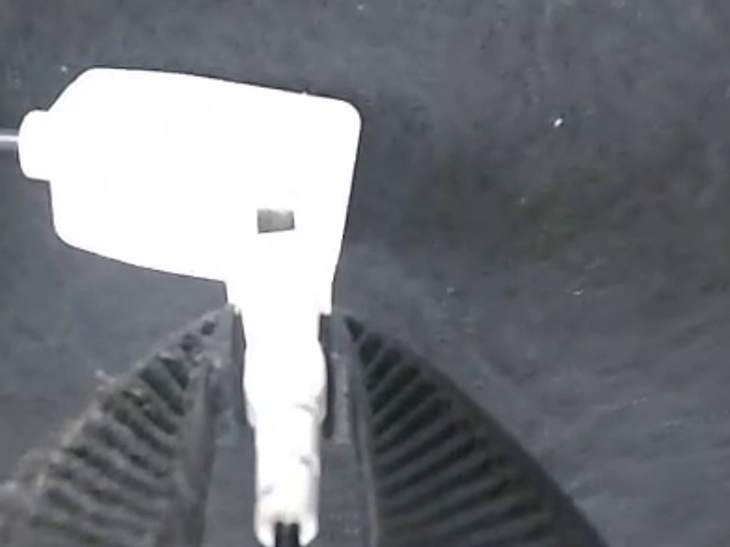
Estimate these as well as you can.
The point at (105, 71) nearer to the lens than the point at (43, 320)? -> Yes
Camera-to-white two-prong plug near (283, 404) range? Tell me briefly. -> Roughly 0.123 metres from the viewpoint.
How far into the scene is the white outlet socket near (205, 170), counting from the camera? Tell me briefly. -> Looks like 0.135 metres.
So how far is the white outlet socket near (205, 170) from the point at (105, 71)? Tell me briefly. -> Around 0.027 metres.
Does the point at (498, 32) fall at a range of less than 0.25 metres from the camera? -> Yes
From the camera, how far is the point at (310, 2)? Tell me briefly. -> Approximately 0.133 metres.
